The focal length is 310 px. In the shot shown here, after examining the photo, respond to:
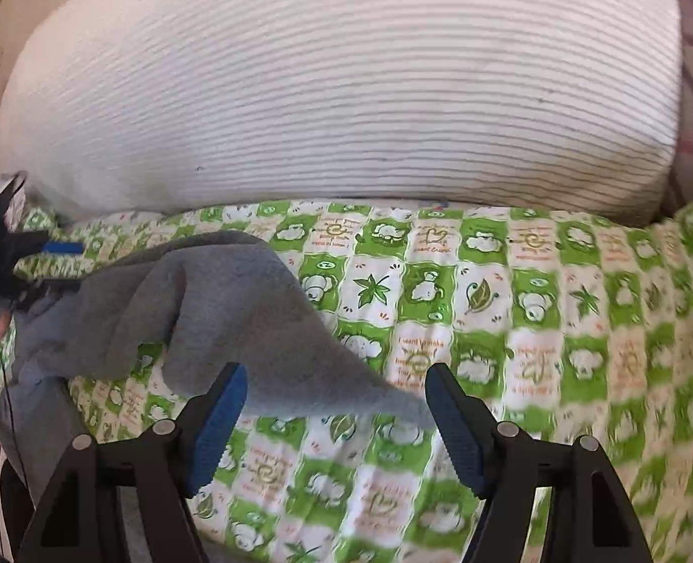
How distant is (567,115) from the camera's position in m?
0.182

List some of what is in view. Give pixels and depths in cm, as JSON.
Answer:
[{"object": "striped pillow", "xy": [338, 79], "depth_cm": 22.6}]

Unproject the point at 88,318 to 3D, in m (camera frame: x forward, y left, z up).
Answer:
(0.250, 0.284, -0.040)

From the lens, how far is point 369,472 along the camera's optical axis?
0.506 ft

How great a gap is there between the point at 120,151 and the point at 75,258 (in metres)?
0.214

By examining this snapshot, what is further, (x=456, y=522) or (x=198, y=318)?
(x=198, y=318)

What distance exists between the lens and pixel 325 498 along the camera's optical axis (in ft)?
0.494

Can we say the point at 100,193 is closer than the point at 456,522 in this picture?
No

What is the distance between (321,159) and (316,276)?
14.1 cm

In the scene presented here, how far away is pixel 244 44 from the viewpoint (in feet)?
0.676

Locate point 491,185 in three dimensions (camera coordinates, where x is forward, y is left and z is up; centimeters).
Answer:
(25.9, -13.8, 9.1)

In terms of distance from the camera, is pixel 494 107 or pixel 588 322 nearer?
pixel 588 322

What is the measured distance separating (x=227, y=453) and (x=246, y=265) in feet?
0.454

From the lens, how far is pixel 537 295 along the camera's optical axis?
181 millimetres

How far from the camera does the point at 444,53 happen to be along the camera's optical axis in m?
0.185

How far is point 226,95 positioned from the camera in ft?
0.834

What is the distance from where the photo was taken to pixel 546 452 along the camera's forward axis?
0.063m

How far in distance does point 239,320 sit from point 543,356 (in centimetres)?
20.2
